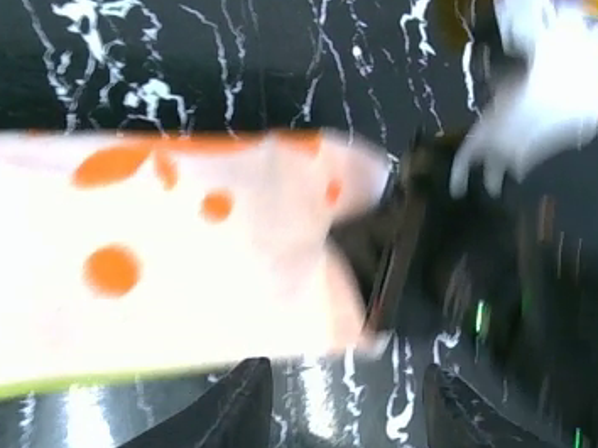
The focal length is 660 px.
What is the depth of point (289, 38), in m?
0.390
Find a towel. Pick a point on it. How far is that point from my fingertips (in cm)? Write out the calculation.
Where the fingertips would meet: at (347, 377), depth ≈ 14.9 cm
Towel: at (73, 259), depth ≈ 30.8 cm
Ahead = object depth - fingertip depth = 30.8 - 14.9 = 15.9 cm
Right of the fingertips ≈ -13.0 cm
Down from the fingertips ≈ -3.4 cm
Straight-line distance = √(ahead² + right² + down²) = √(15.9² + (-13.0)² + (-3.4)²) = 20.8 cm
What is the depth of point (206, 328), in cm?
34.6
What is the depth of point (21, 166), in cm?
30.0
